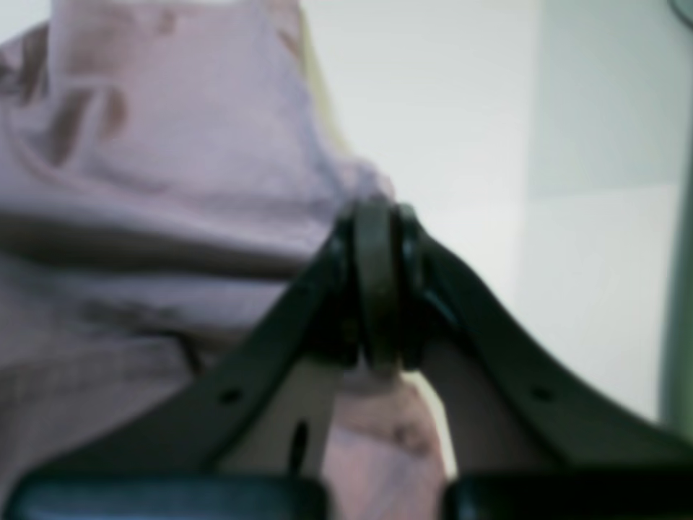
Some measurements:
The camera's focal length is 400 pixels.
- farther from lens, point (540, 328) or point (384, 32): Point (384, 32)
- measured depth of point (631, 142): 0.234 m
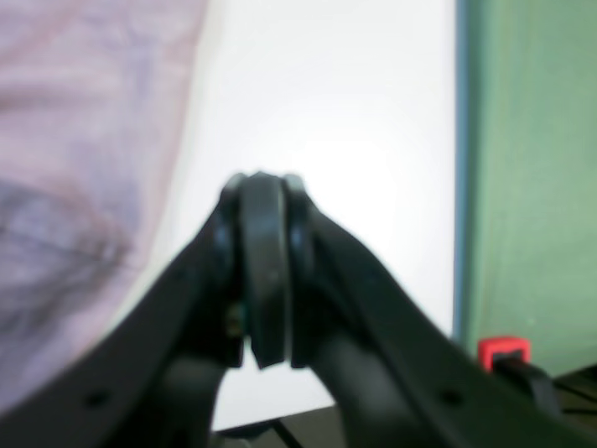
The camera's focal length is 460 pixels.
- farther from lens, point (406, 187) or point (120, 82): Point (406, 187)
- measured depth of point (282, 42): 0.178 m
